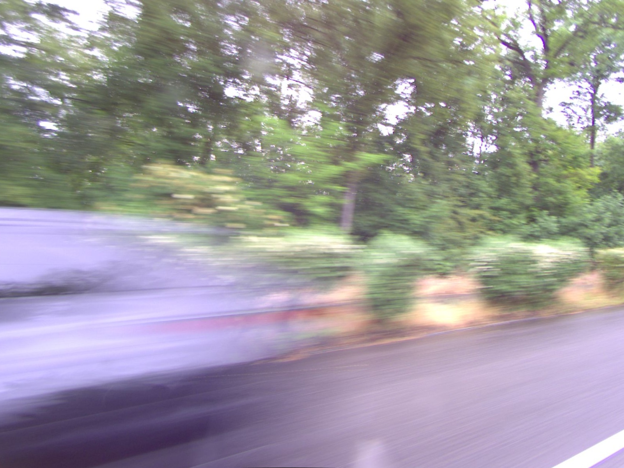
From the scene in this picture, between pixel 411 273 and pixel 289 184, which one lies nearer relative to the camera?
pixel 411 273

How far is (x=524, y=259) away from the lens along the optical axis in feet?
26.9

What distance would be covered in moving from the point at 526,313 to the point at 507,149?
50.9 feet

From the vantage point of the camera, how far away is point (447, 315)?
7.36 meters

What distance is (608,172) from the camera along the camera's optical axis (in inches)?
1243

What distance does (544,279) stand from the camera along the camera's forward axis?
8652 millimetres

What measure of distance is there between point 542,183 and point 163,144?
21210 mm

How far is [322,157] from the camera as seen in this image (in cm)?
1281

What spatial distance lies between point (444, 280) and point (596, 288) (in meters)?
4.12

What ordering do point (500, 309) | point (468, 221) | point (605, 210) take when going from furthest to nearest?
point (605, 210), point (468, 221), point (500, 309)

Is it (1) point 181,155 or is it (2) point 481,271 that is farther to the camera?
(1) point 181,155

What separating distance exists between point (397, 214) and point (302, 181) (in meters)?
4.56

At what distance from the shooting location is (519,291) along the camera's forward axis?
336 inches

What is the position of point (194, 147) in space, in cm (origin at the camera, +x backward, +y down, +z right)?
(-1411, -309, -439)

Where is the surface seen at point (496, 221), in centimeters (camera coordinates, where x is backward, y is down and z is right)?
(-2172, -67, 1011)

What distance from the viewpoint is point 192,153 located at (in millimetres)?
15297

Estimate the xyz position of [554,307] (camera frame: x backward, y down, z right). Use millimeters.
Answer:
(-9205, 1623, 5592)

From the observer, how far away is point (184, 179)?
32.0ft

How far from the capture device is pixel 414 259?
659 cm

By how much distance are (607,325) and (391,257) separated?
4.58m

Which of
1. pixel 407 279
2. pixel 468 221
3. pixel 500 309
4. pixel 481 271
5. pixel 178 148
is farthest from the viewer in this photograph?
pixel 468 221

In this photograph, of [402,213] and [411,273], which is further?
[402,213]

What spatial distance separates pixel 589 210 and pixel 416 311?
65.5 feet
